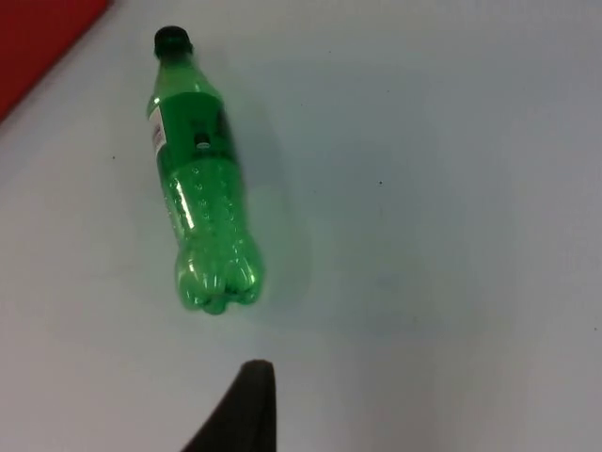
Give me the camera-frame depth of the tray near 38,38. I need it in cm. About 52.1 cm.
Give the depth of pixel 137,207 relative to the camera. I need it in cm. Looks like 45.6 cm.
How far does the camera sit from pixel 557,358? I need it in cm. Its depth is about 39.8 cm.
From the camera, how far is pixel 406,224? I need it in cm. It's about 44.1 cm away.
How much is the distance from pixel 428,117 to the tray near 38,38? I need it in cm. About 35.4 cm.
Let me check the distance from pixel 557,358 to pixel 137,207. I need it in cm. They're about 32.9 cm apart.
